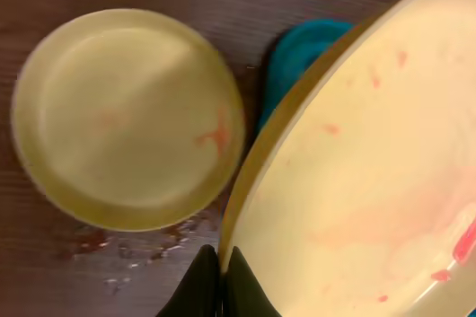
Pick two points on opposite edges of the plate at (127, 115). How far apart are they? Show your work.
Physical size: about 19.4 cm
Edges: (12, 120), (242, 120)
Size in pixels = 242 - 12 = 230 px
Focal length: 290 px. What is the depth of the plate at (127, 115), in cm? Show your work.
Distance from the camera = focal length * physical size / size in pixels = 290 * 19.4 / 230 = 24.5 cm
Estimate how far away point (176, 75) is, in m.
0.251
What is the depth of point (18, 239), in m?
0.273
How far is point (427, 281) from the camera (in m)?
0.154
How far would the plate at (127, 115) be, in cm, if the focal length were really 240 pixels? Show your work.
Distance from the camera = focal length * physical size / size in pixels = 240 * 19.4 / 230 = 20.2 cm
